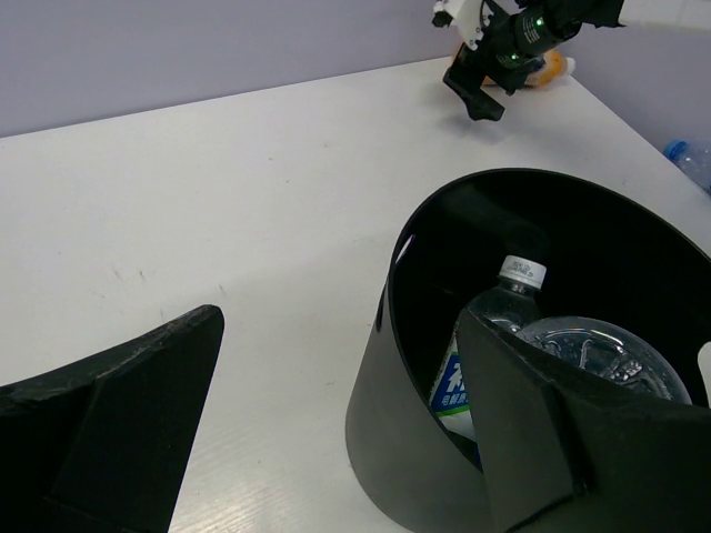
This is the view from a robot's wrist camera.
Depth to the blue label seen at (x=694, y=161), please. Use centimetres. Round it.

69cm

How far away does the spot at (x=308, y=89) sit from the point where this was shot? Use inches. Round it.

26in

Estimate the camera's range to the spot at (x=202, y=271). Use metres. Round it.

0.47m

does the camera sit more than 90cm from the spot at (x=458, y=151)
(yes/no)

No

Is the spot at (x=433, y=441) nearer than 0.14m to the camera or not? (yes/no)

No

